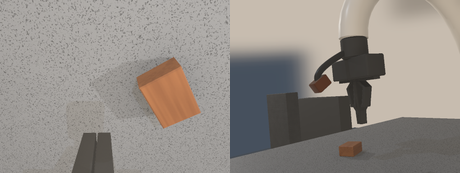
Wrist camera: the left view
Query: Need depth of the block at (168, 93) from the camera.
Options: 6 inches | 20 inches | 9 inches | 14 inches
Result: 6 inches
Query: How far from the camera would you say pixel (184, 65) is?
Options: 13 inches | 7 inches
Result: 7 inches
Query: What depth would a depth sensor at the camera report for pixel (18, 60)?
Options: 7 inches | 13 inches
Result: 7 inches
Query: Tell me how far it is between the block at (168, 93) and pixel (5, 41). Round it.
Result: 6 inches
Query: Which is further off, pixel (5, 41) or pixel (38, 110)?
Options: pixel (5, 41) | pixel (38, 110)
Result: pixel (38, 110)
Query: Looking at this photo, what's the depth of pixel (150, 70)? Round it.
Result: 7 inches
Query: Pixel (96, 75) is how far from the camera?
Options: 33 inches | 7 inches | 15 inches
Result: 7 inches
